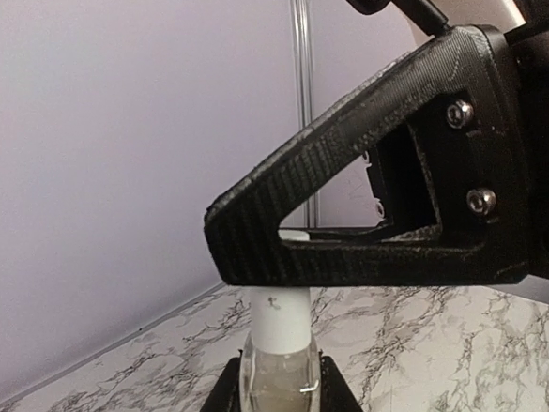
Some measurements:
farther from lens, the surface at <33, 257> or the surface at <241, 294> = surface at <241, 294>
camera depth of the surface at <89, 304> (metres) = 0.49
d(the surface at <89, 304>, the surface at <33, 257>) (metres) = 0.14
excess range of the surface at <285, 71> relative to the surface at <408, 378> (metres) = 0.34
depth of the surface at <237, 44> (metres) = 0.61
